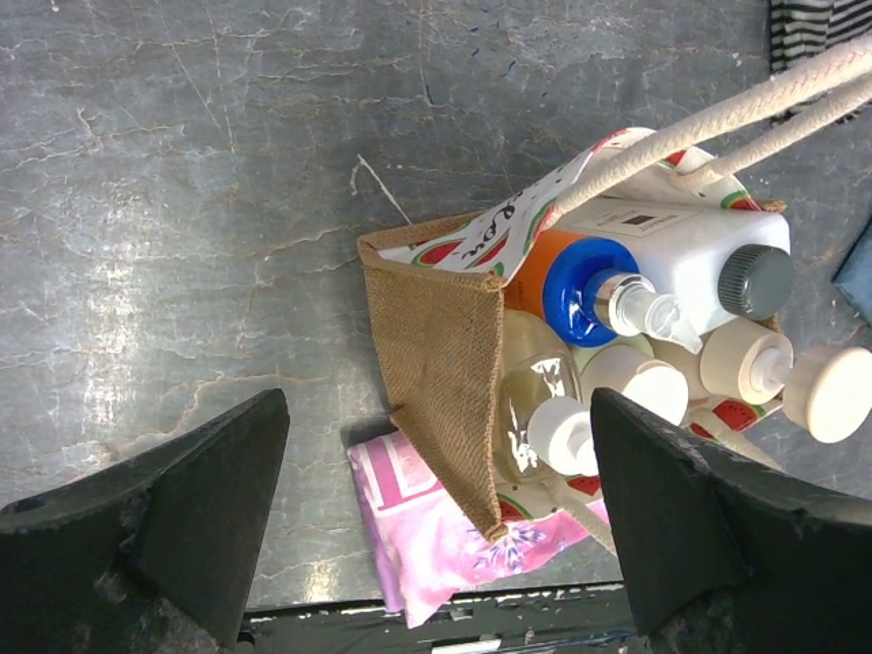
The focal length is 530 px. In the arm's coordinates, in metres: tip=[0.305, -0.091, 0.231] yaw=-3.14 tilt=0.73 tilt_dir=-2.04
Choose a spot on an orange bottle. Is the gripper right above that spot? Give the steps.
Orange bottle: at (579, 290)
Where the gripper would land: (312, 281)
Gap right in the picture ≈ 0.105 m
Gap up in the picture ≈ 0.010 m
Picture right, in the arm's axes = (cos(yaw), sin(yaw)) = (cos(-3.14), sin(-3.14)) = (-1.000, -0.002)
Picture up, in the arm's axes = (-sin(yaw), cos(yaw)) = (0.002, -1.000)
Move = gap right × picture right + gap up × picture up = 0.105 × (-1.000, -0.002) + 0.010 × (0.002, -1.000) = (-0.105, -0.010) m
New position = tip + move = (0.305, -0.091) + (-0.105, -0.010) = (0.200, -0.101) m
Length of the move = √((-0.105)² + (-0.010)²) = 0.105 m
Lined up (within 0.02 m)? 0.105 ≥ 0.02, so no
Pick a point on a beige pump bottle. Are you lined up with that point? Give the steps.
Beige pump bottle: at (816, 393)
Where the gripper would land: (312, 281)
Gap right in the picture ≈ 0.193 m
Gap up in the picture ≈ -0.033 m
Picture right, in the arm's axes = (cos(yaw), sin(yaw)) = (cos(-3.14), sin(-3.14)) = (-1.000, -0.002)
Picture up, in the arm's axes = (-sin(yaw), cos(yaw)) = (0.002, -1.000)
Move = gap right × picture right + gap up × picture up = 0.193 × (-1.000, -0.002) + (-0.033) × (0.002, -1.000) = (-0.193, 0.033) m
New position = tip + move = (0.305, -0.091) + (-0.193, 0.033) = (0.112, -0.058) m
Length of the move = √((-0.193)² + 0.033²) = 0.196 m
Lined up (within 0.02 m)? 0.196 ≥ 0.02, so no
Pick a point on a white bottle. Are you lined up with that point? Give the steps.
White bottle: at (673, 247)
Where the gripper would land: (312, 281)
Gap right in the picture ≈ 0.153 m
Gap up in the picture ≈ 0.030 m
Picture right, in the arm's axes = (cos(yaw), sin(yaw)) = (cos(-3.14), sin(-3.14)) = (-1.000, -0.002)
Picture up, in the arm's axes = (-sin(yaw), cos(yaw)) = (0.002, -1.000)
Move = gap right × picture right + gap up × picture up = 0.153 × (-1.000, -0.002) + 0.030 × (0.002, -1.000) = (-0.153, -0.030) m
New position = tip + move = (0.305, -0.091) + (-0.153, -0.030) = (0.152, -0.121) m
Length of the move = √((-0.153)² + (-0.030)²) = 0.156 m
Lined up (within 0.02 m)? 0.156 ≥ 0.02, so no
